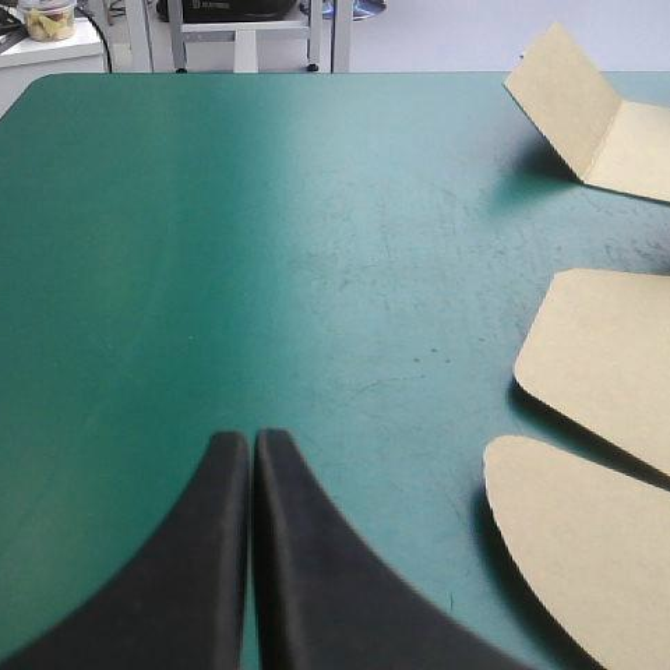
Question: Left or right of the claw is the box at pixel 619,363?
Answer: right

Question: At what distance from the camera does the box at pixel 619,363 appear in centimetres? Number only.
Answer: 39.0

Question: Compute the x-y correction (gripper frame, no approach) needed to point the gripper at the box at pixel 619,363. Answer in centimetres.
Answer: right 20.7 and down 9.9

